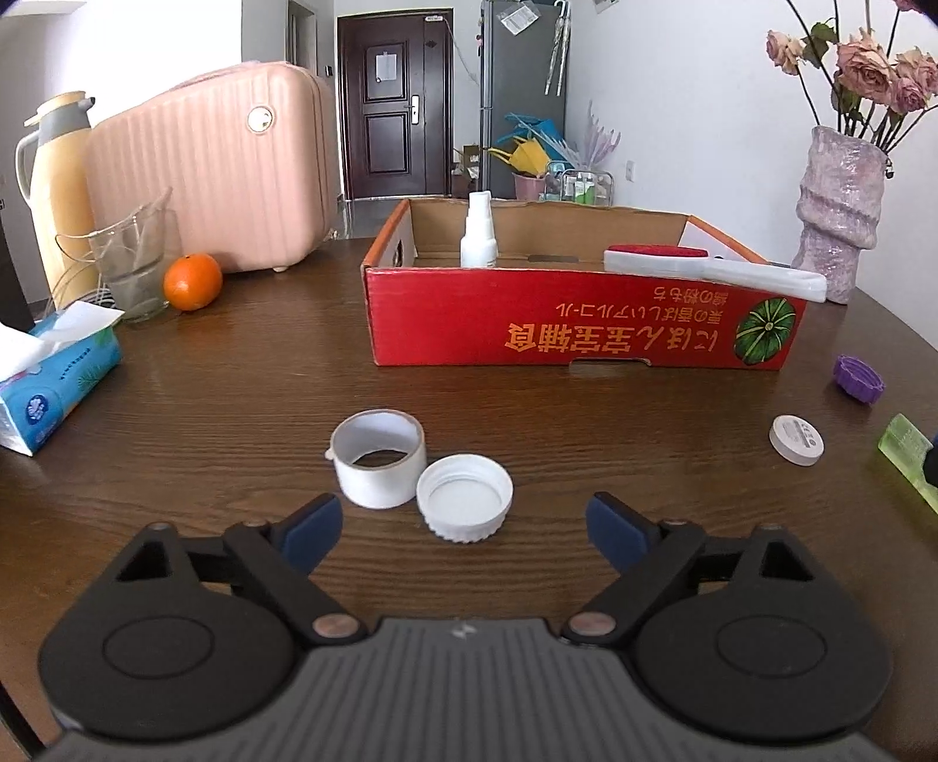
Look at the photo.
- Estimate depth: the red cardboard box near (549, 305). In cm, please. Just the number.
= 25.9
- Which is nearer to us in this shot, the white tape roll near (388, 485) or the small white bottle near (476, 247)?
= white tape roll
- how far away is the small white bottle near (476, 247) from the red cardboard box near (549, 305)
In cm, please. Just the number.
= 9.3
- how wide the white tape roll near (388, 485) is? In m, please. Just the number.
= 0.043
